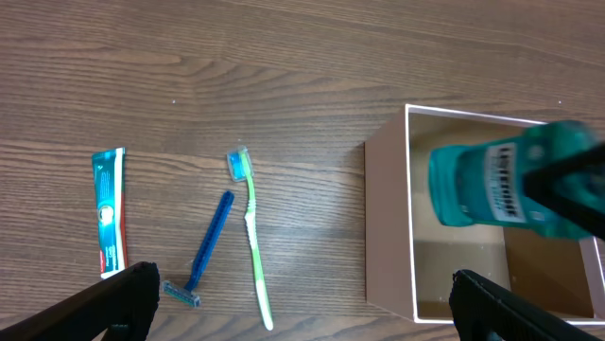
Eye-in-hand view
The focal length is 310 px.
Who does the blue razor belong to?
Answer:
I can't tell from the photo who owns it.
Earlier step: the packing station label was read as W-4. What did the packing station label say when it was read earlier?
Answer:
W-4
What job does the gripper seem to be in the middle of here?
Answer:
It seems to be moving items into or out of an open cardboard box.
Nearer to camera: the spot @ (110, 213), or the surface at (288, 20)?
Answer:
The spot @ (110, 213)
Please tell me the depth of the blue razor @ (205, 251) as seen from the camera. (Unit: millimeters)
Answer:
308 mm
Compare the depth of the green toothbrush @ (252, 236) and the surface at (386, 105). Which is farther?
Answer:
The surface at (386, 105)
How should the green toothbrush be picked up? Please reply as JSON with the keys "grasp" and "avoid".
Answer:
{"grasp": "the middle of the handle, gently", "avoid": "touching or squashing the bristles"}
